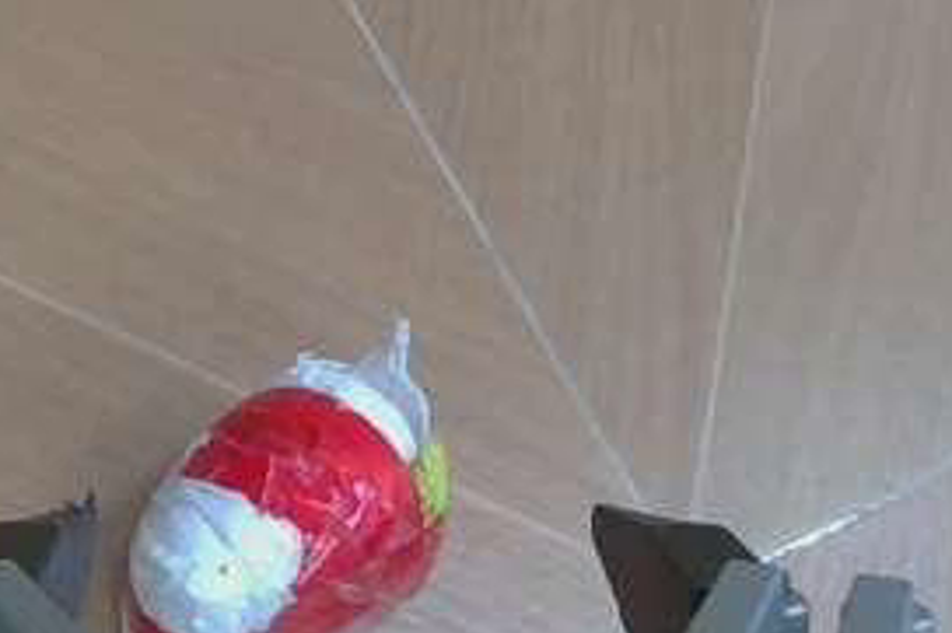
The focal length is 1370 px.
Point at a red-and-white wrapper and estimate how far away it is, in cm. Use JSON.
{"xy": [288, 515], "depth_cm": 25.2}
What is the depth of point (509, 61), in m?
0.410
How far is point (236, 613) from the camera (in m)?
0.246
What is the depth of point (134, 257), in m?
0.331
